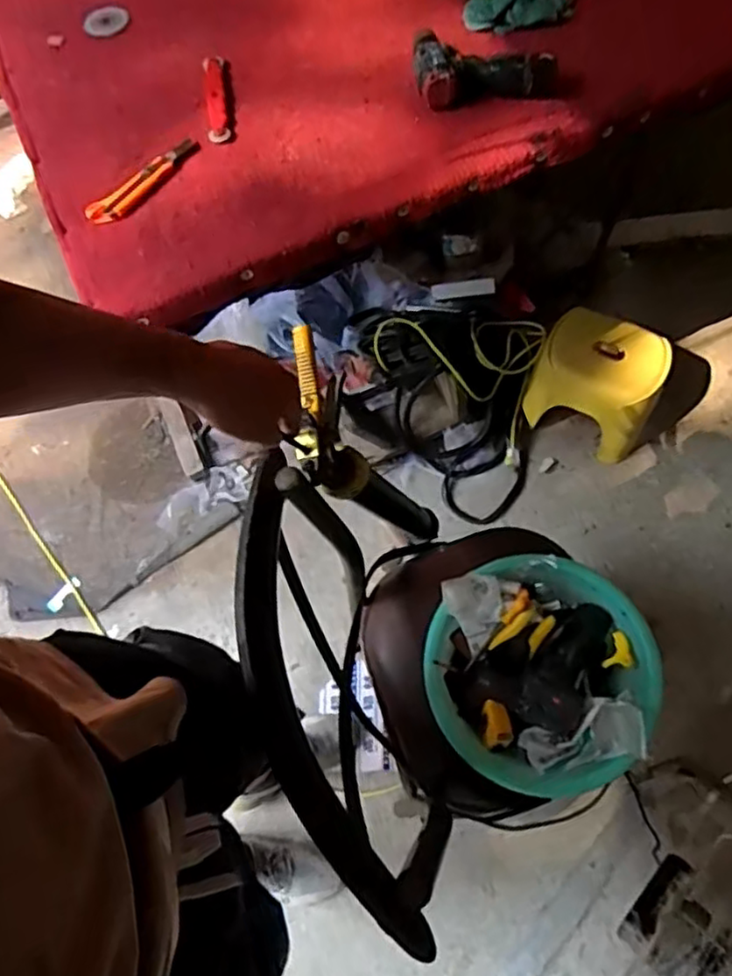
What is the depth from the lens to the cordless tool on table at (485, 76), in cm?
100.0
